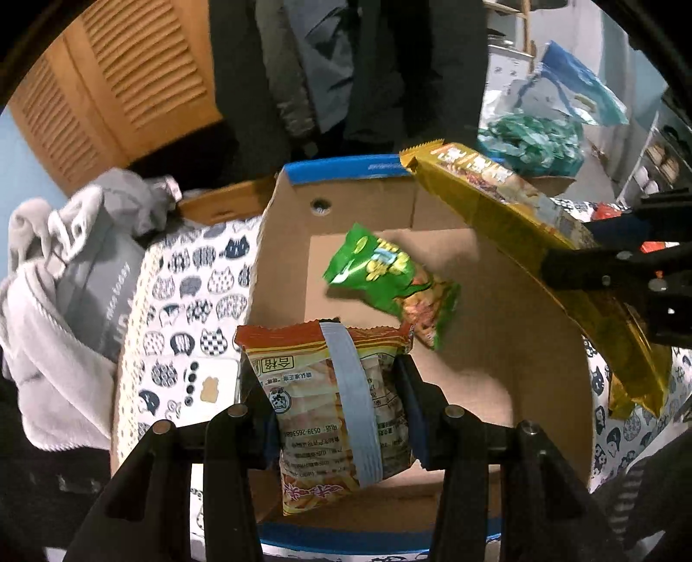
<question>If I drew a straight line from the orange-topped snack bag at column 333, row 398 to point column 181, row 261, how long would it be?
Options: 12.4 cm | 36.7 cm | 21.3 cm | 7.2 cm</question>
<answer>36.7 cm</answer>
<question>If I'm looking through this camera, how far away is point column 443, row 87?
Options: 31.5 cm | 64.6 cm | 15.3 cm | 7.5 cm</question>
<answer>31.5 cm</answer>
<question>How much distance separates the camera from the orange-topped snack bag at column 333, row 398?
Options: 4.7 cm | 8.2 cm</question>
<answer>8.2 cm</answer>
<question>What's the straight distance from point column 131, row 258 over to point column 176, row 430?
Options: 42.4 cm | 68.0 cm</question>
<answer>42.4 cm</answer>
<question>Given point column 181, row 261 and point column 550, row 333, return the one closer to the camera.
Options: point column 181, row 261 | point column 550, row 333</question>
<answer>point column 550, row 333</answer>
